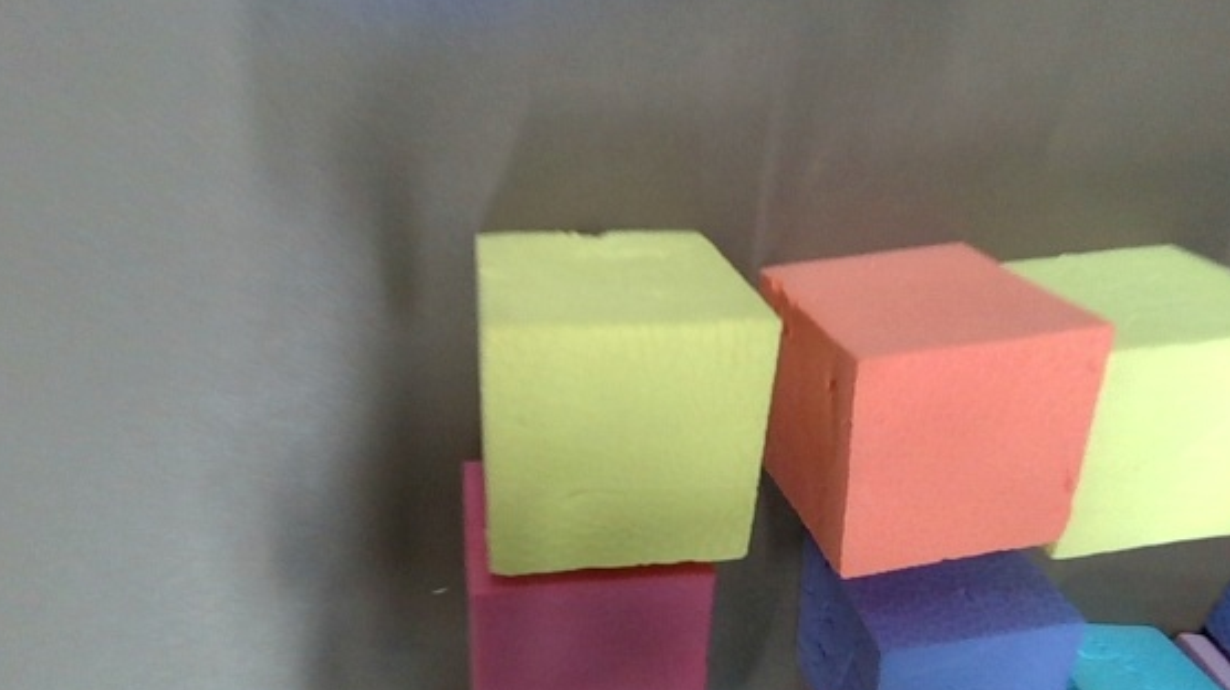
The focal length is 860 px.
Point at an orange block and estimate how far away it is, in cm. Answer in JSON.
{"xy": [934, 379], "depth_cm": 18.0}
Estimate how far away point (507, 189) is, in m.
0.21
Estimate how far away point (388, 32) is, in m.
0.19
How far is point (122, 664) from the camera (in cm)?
25.8
